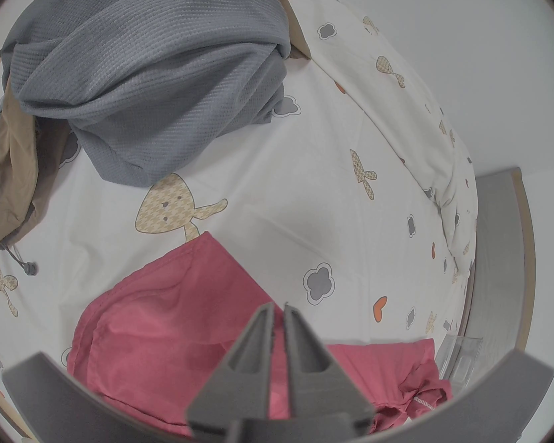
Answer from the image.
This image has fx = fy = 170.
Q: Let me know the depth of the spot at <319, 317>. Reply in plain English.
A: 18.8 cm.
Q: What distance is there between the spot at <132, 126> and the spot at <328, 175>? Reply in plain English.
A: Somewhere around 20.8 cm.
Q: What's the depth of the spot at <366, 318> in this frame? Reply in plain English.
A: The spot at <366, 318> sits about 21.9 cm away.
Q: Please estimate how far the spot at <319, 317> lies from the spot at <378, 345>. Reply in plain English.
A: About 13.9 cm.
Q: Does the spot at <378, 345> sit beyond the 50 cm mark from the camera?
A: No.
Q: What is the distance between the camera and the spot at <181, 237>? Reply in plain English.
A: Around 13.6 cm.
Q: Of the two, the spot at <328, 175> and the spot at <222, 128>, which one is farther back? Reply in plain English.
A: It's the spot at <328, 175>.
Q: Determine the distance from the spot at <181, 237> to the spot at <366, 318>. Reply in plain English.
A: Around 26.3 cm, point to point.
